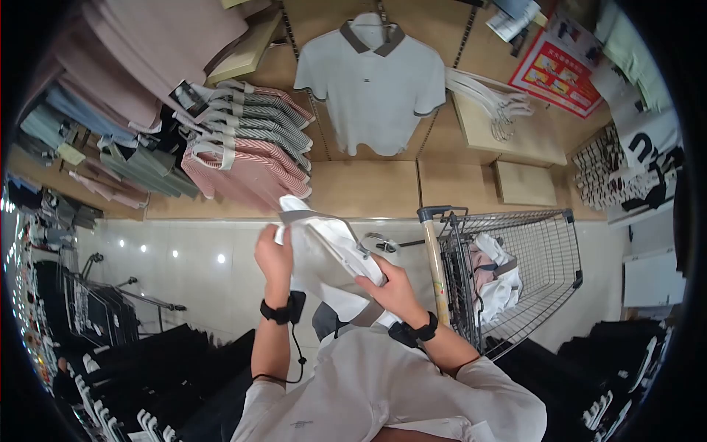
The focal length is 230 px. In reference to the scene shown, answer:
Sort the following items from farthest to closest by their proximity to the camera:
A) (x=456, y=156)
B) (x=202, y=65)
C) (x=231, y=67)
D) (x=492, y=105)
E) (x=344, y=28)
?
(x=456, y=156) > (x=492, y=105) > (x=344, y=28) > (x=231, y=67) > (x=202, y=65)

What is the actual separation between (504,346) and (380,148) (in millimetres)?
1050

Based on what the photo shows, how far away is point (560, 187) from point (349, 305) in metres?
1.951

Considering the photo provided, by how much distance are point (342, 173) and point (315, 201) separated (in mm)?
252

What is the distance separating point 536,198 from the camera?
1217 mm

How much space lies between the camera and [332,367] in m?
0.378

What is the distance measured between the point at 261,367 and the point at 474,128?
929 mm

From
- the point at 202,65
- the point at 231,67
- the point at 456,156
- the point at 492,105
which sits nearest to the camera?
the point at 202,65

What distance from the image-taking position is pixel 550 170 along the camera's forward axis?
4.010 feet

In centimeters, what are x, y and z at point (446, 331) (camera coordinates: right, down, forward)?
(19.0, 21.2, 36.8)

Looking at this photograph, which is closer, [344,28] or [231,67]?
[231,67]

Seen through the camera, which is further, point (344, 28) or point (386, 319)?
point (344, 28)

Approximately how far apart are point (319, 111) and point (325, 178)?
0.528 meters

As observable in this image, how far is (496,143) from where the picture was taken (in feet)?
2.158

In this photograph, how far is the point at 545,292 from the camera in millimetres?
716

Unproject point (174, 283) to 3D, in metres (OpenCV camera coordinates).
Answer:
(-1.522, 0.551, 1.499)

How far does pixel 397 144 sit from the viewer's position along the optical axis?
105.9cm

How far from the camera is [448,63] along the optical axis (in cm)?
62.7

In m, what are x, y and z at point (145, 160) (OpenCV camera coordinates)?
(-0.831, -0.248, 0.624)

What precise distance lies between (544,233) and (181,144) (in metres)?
1.836

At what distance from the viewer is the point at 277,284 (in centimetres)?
37.9

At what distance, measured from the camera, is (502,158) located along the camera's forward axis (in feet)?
4.108

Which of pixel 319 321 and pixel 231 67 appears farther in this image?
pixel 319 321
